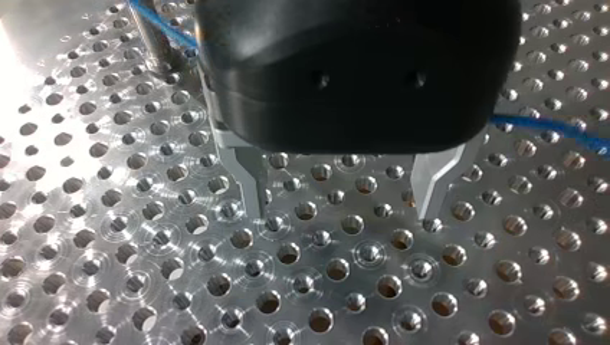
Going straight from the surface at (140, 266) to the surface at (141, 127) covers 71 millimetres.
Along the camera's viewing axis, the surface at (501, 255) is 168 millimetres out.
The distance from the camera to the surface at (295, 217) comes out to 180 millimetres.
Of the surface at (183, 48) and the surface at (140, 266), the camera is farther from the surface at (183, 48).
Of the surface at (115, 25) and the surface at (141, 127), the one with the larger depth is the surface at (115, 25).
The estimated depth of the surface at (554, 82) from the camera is 213 millimetres.
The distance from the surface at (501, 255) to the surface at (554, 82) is 100 millimetres.
